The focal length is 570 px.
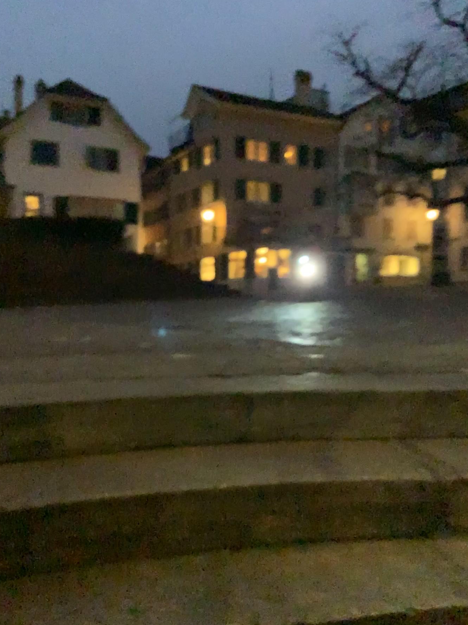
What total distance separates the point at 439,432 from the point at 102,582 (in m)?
1.10

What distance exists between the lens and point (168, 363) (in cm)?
228

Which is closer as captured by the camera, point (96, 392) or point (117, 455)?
point (117, 455)

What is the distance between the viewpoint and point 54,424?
1.59 m

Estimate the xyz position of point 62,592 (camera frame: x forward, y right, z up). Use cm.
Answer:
(119, -35, -58)

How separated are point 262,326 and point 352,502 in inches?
106

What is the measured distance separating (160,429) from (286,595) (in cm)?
64

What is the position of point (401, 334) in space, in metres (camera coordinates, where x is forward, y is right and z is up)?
(3.41, 1.01, -0.13)

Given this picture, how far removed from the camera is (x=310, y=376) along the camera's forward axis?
189 centimetres

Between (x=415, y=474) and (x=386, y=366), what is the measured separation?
2.44 feet

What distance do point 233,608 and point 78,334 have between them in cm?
281

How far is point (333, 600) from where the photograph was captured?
3.88 feet

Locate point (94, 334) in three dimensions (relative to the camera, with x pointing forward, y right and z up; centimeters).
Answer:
(372, -91, -14)

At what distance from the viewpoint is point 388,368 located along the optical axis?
2.17m

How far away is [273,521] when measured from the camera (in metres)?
1.43

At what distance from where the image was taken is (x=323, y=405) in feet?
5.98

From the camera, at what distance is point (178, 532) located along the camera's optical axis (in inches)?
53.8

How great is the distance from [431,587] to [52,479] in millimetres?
898

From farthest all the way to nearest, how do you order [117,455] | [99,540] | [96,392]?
[96,392], [117,455], [99,540]

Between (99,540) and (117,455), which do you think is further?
(117,455)

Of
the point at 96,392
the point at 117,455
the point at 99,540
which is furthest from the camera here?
the point at 96,392

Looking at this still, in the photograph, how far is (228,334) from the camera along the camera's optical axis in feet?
12.1
